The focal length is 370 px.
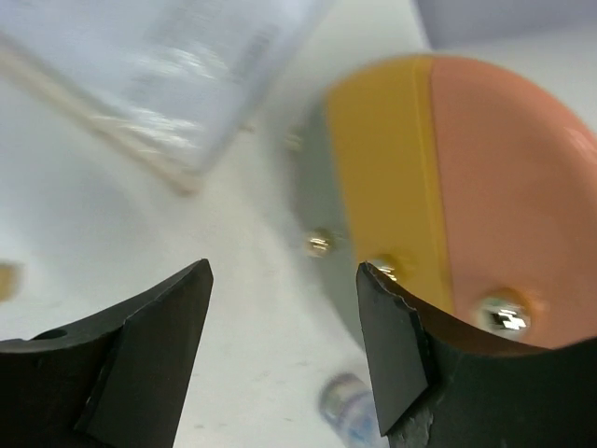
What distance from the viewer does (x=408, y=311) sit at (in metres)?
0.093

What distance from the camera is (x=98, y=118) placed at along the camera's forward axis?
0.249 meters

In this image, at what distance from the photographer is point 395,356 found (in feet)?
0.303

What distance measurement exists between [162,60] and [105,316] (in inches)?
9.12

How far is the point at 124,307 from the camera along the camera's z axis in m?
0.095

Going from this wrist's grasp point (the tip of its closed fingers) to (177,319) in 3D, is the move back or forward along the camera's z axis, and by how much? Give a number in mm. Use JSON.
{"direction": "back", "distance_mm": 41}

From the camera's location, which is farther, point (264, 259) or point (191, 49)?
point (264, 259)

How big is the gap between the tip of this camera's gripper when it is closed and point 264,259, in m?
0.185

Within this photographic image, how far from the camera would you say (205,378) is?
0.325 metres

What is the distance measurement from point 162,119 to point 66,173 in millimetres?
76

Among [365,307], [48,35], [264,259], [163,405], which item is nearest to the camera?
[163,405]

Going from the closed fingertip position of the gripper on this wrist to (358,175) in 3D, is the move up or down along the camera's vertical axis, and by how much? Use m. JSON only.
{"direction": "up", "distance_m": 0.050}

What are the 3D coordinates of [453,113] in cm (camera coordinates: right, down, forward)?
(7.4, -5.6, 17.4)

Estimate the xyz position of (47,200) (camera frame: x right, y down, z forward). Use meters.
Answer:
(-0.173, -0.020, 0.248)

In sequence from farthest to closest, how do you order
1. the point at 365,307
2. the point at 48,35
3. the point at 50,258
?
the point at 50,258, the point at 48,35, the point at 365,307

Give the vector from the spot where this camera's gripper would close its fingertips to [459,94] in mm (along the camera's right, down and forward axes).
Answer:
(81, -79, 20)

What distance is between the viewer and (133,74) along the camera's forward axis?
255mm

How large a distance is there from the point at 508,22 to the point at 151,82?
30.8cm

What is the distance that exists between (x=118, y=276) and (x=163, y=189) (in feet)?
0.245

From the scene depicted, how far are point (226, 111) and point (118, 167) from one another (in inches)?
3.63

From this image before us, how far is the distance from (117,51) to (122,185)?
0.301 ft

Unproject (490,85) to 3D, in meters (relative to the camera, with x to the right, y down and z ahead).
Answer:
(0.085, -0.064, 0.160)

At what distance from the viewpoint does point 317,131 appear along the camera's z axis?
334mm

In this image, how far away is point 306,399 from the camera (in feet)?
1.252

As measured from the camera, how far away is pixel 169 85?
268 millimetres

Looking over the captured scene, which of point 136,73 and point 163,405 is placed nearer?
point 163,405

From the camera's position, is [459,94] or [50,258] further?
[50,258]
